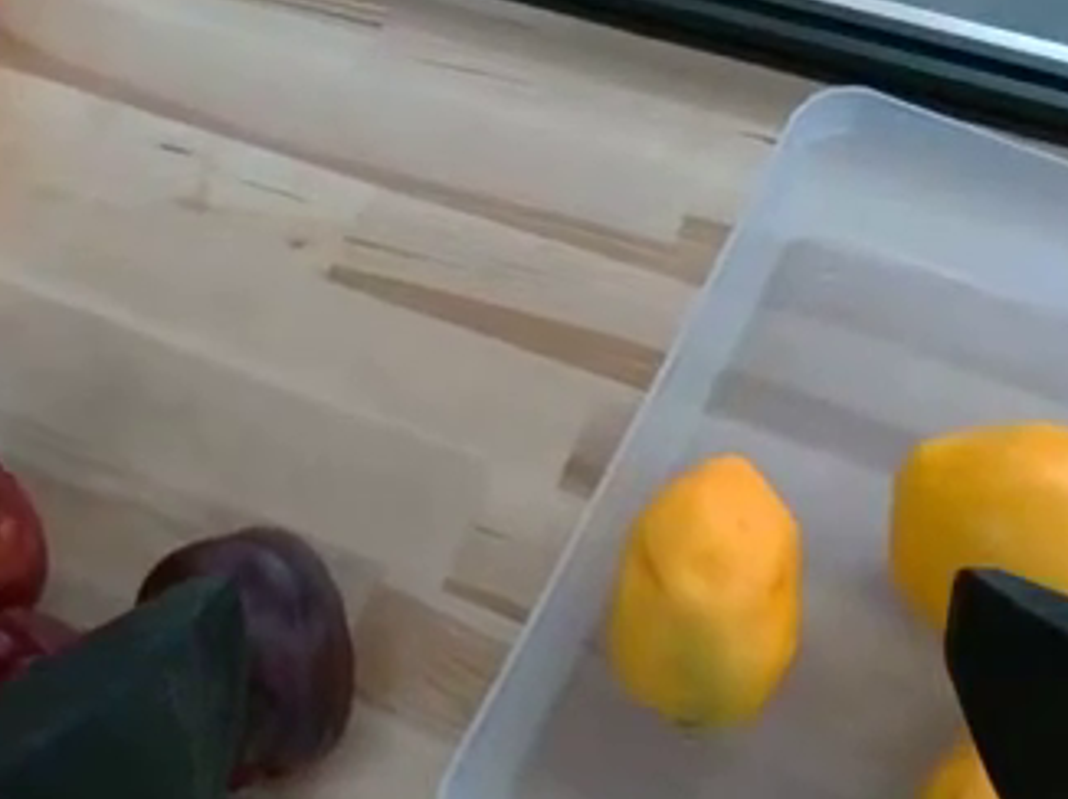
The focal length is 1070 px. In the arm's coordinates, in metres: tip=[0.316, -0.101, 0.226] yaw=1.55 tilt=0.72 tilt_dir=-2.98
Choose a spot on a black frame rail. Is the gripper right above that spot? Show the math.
Black frame rail: at (758, 1)
Spot straight below the gripper: (667, 750)
Offset right in the image ≈ 0.046 m
Offset up in the image ≈ 0.275 m
Image right, in the arm's axes = (cos(yaw), sin(yaw)) = (cos(1.55), sin(1.55)) = (0.021, 1.000)
Image up, in the arm's axes = (-sin(yaw), cos(yaw)) = (-1.000, 0.021)
Move = offset right × image right + offset up × image up = 0.046 × (0.021, 1.000) + 0.275 × (-1.000, 0.021) = (-0.274, 0.052) m
Target = tip + move = (0.316, -0.101) + (-0.274, 0.052) = (0.042, -0.049) m
Distance to move = √((-0.274)² + 0.052²) = 0.279 m
Lined up (within 0.02 m)? 0.279 ≥ 0.02, so no
